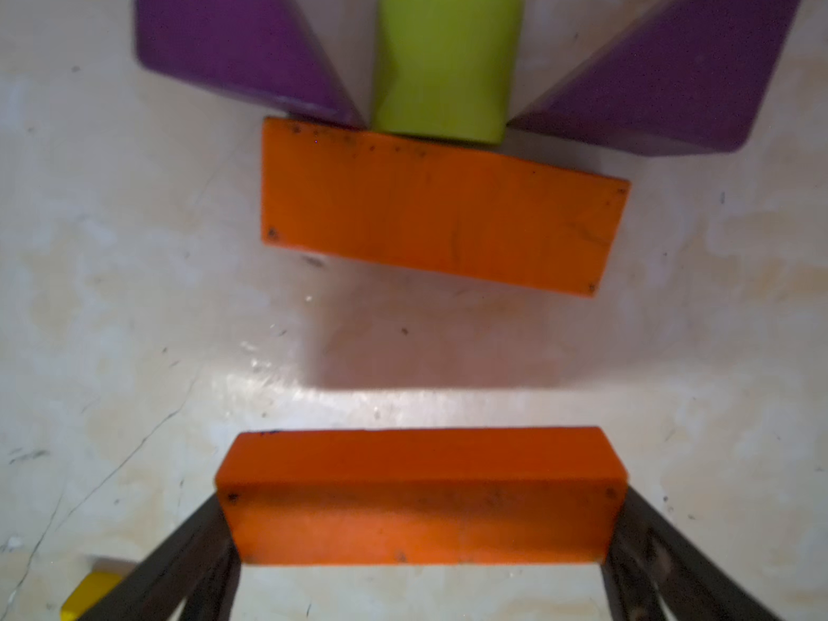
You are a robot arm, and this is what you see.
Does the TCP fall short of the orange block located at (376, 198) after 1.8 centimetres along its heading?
Yes
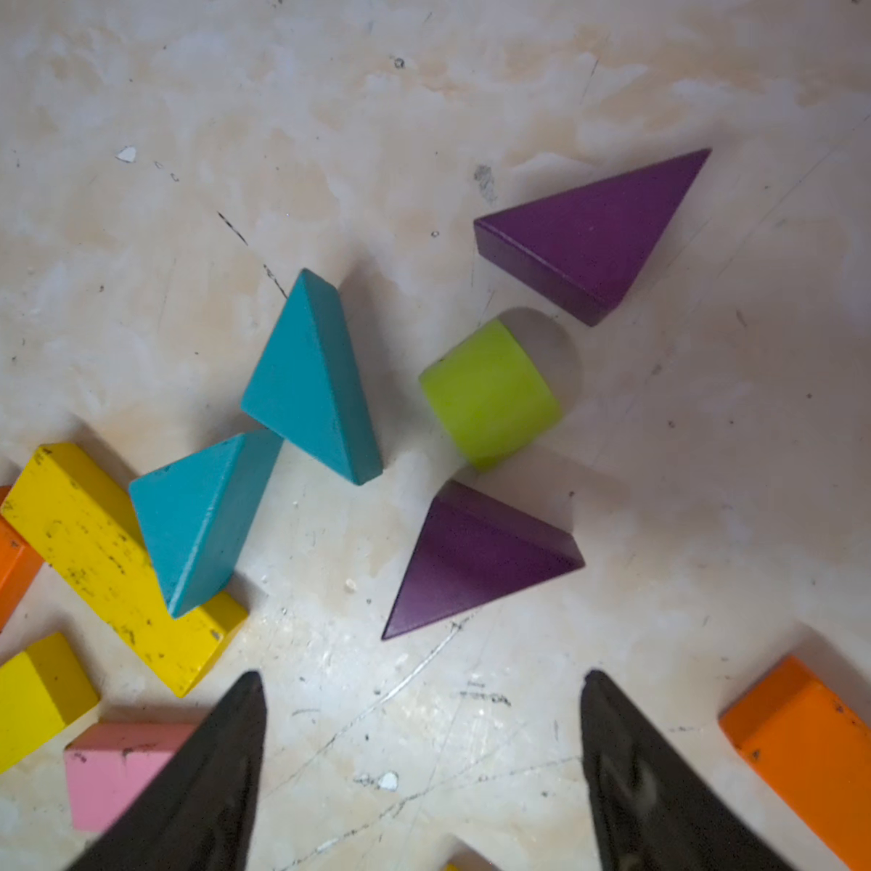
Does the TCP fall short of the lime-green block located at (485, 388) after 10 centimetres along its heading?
No
